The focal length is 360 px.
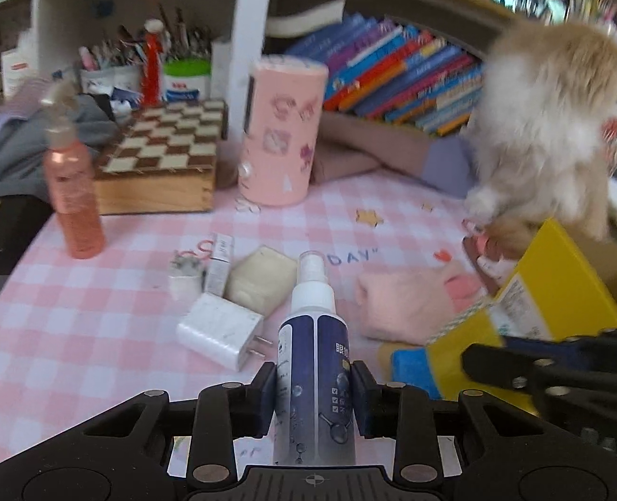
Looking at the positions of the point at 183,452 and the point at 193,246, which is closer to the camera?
the point at 183,452

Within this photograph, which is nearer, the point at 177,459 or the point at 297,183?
the point at 177,459

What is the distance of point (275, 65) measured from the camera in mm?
312

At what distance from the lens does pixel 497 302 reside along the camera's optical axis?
335 millimetres

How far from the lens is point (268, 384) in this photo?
0.117 metres

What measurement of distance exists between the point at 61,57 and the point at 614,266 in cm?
97.4

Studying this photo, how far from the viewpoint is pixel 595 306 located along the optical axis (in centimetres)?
20.4

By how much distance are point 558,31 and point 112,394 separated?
54.7 centimetres

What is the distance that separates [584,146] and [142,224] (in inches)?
21.60

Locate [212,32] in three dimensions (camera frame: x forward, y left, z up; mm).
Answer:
(627, 202, 463)

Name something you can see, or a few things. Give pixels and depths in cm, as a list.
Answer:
- fluffy cat (548,131): 34.0 cm
- beige block (263,279): 27.8 cm
- small white box (220,260): 25.0 cm
- chessboard box (158,159): 36.4 cm
- orange spray bottle (73,189): 25.2 cm
- pink glove (410,302): 29.5 cm

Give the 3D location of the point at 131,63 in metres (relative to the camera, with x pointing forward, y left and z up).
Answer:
(0.570, 0.349, 0.378)

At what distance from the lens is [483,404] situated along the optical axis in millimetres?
80

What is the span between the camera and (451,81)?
56.4 cm

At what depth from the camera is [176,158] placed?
1.207 feet

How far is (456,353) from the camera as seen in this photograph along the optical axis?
168 mm

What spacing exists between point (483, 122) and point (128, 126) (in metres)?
0.476

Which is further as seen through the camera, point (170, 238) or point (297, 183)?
point (297, 183)
